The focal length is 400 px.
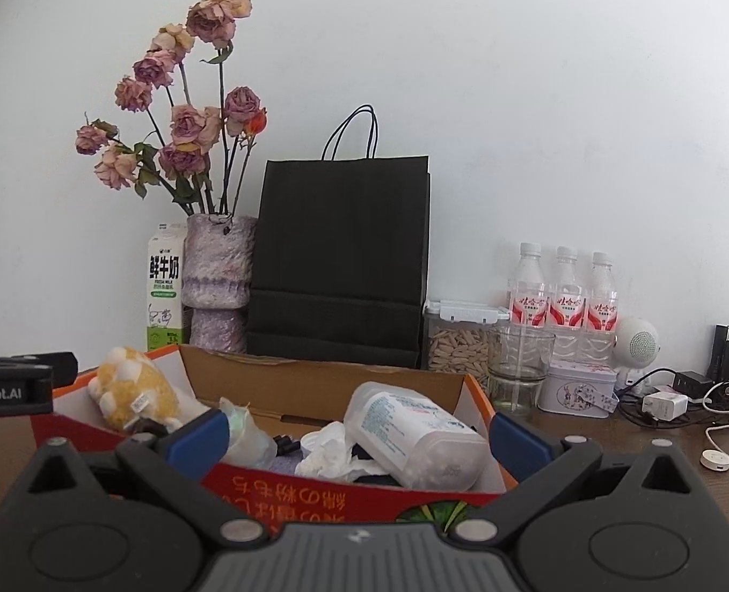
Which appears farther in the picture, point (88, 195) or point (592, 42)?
point (88, 195)

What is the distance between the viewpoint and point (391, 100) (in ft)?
2.045

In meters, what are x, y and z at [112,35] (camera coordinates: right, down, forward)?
(-0.675, -0.721, 0.746)

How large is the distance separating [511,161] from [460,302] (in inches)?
9.74

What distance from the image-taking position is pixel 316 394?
0.406m

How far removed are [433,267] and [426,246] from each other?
10.7 cm

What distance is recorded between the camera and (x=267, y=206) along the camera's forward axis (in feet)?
1.880

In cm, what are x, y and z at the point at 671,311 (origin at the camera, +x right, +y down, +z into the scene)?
(53.2, 1.7, 54.2)

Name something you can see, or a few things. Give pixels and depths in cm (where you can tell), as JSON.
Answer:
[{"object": "glass", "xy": [521, 372]}, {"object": "tin", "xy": [583, 388], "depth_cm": 45.7}, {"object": "clear bag", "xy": [247, 433]}]

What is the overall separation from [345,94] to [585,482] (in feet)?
2.283

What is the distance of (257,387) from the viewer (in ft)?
1.359

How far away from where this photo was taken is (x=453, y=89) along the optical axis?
0.601 m

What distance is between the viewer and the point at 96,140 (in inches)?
21.53

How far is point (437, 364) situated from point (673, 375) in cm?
44.0

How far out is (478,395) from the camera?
12.61 inches

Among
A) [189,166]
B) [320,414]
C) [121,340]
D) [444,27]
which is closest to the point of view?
[320,414]

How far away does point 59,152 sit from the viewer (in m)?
0.802

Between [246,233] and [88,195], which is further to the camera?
[88,195]
